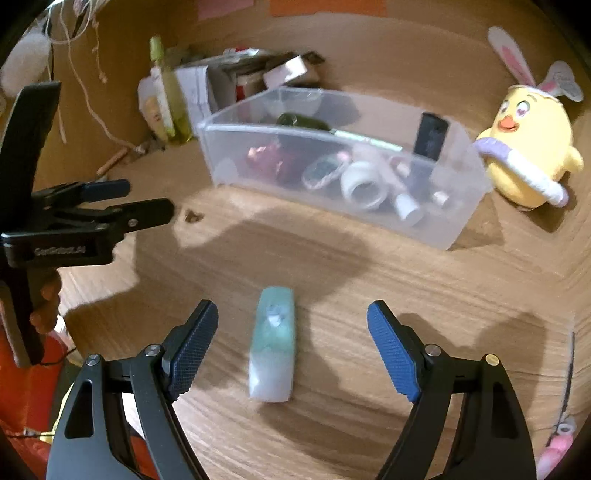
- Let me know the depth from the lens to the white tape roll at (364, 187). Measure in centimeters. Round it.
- 17 centimeters
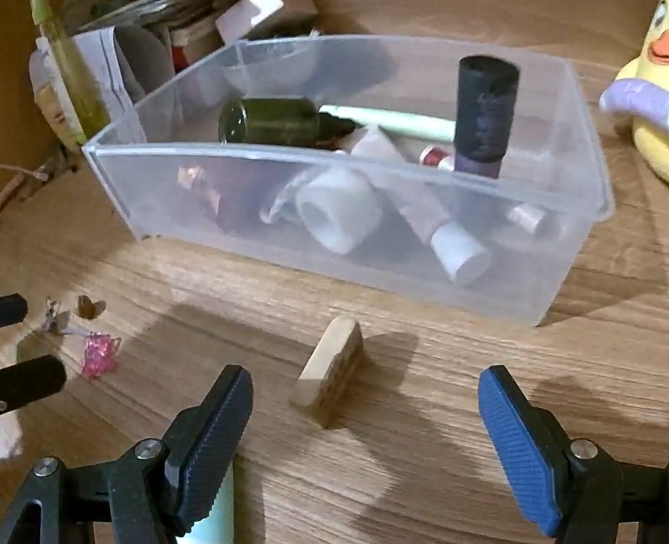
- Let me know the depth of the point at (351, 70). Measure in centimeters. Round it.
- 25 centimeters
